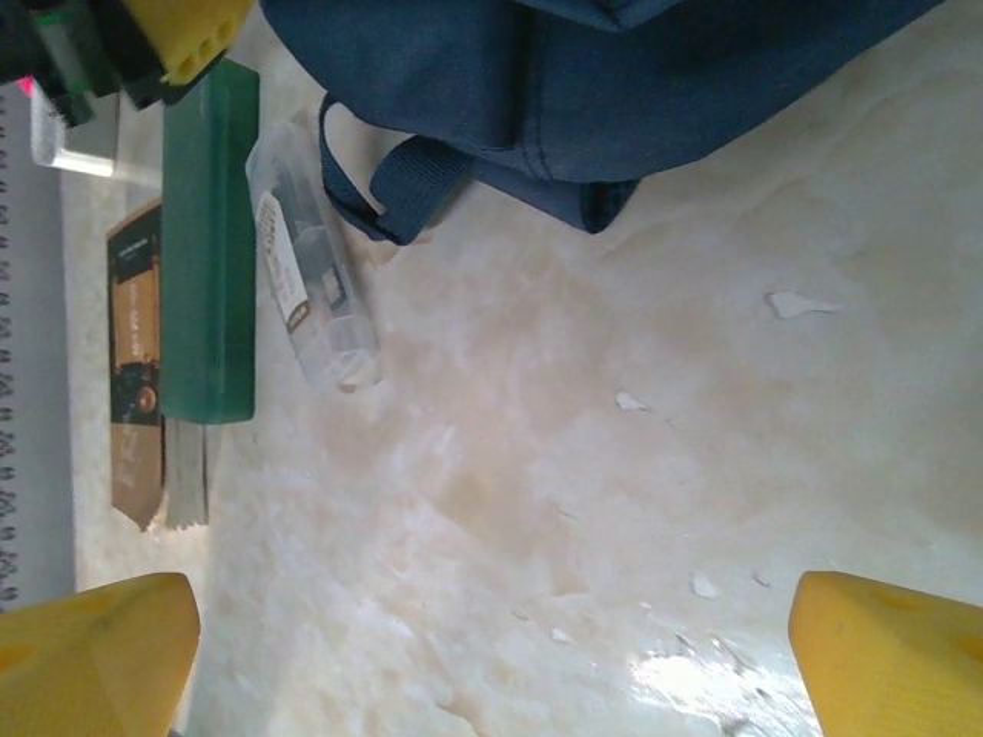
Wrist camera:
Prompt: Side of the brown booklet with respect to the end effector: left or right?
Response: left

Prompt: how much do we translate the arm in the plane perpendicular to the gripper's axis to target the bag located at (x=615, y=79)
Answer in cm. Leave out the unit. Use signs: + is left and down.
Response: (-2.9, -7.4)

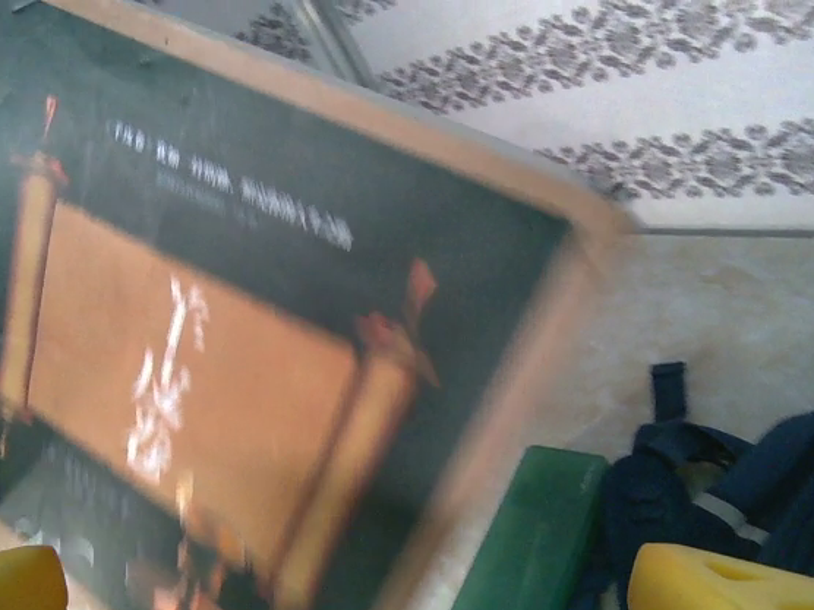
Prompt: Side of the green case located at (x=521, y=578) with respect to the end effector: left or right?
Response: right

